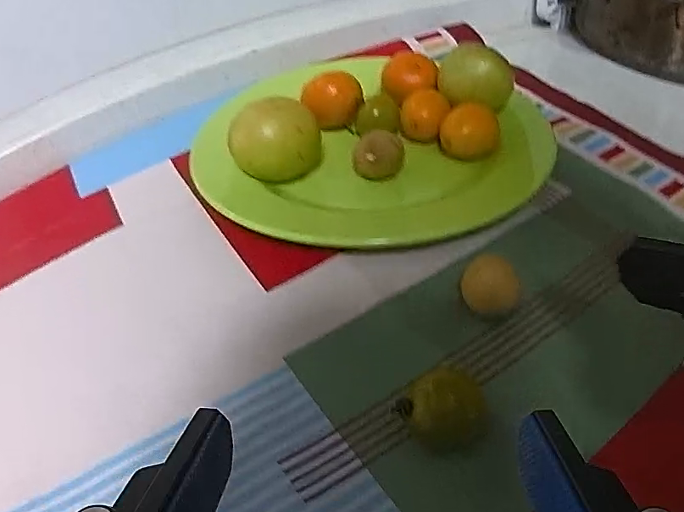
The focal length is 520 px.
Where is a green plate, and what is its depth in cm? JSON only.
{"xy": [381, 217], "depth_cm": 24.9}
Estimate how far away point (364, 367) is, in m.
0.21
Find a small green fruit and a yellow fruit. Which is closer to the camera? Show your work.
Small green fruit: pixel (447, 408), depth ≈ 16.7 cm
Yellow fruit: pixel (489, 285), depth ≈ 21.0 cm
Compare the depths: 16.7 < 21.0
Answer: small green fruit
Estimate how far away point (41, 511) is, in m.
0.16
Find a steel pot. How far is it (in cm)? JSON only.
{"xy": [661, 19], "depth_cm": 37.1}
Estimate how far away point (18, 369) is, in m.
0.21
